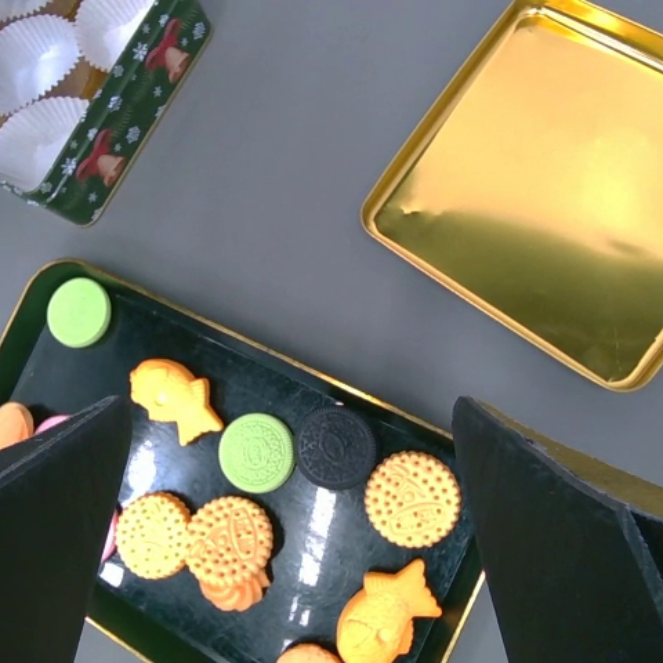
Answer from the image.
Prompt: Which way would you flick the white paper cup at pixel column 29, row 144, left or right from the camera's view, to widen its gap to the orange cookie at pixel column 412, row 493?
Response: Left.

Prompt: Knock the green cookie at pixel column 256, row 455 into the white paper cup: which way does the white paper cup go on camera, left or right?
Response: Left.

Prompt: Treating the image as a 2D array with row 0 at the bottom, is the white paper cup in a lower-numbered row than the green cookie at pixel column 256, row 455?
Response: No.

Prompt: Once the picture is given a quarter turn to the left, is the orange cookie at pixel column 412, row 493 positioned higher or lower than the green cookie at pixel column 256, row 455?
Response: Higher.

